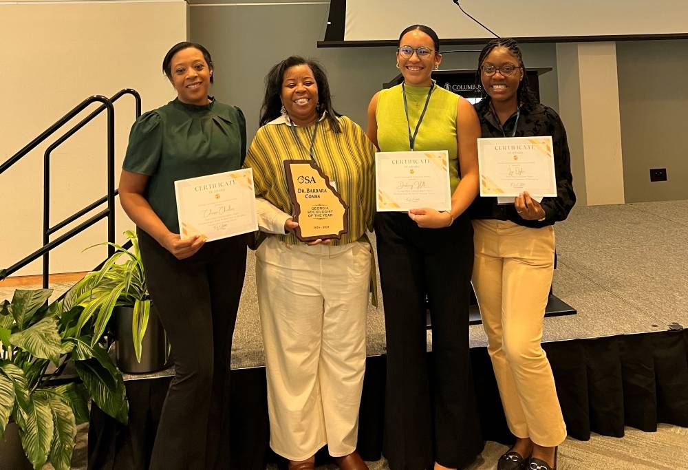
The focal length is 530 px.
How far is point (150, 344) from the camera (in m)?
1.96
